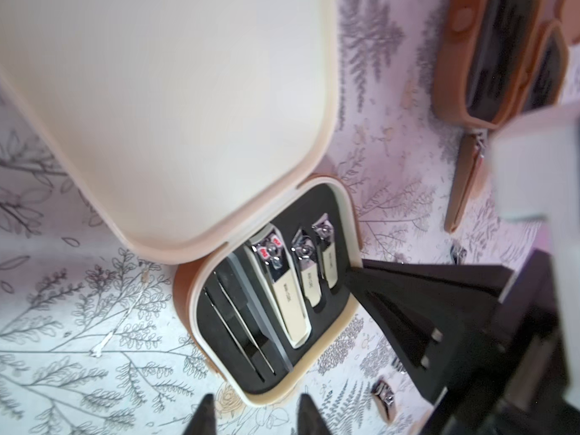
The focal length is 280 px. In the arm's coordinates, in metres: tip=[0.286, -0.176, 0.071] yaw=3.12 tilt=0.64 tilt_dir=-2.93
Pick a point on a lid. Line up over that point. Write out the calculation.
Lid: pixel (173, 87)
Spot straight below the gripper: (205, 335)
Error right in the image ≈ -0.007 m
Error up in the image ≈ 0.094 m
Image right, in the arm's axes = (cos(yaw), sin(yaw)) = (cos(3.12), sin(3.12)) = (-1.000, 0.022)
Image up, in the arm's axes = (-sin(yaw), cos(yaw)) = (-0.022, -1.000)
Move = error right * image right + error up * image up = -0.007 * (-1.000, 0.022) + 0.094 * (-0.022, -1.000) = (0.005, -0.094) m
New position = tip + move = (0.286, -0.176) + (0.005, -0.094) = (0.291, -0.270) m
Distance to move = sqrt(0.005^2 + (-0.094)^2) = 0.094 m
Lined up to begin with (within 0.02 m)? 0.094 >= 0.02, so no
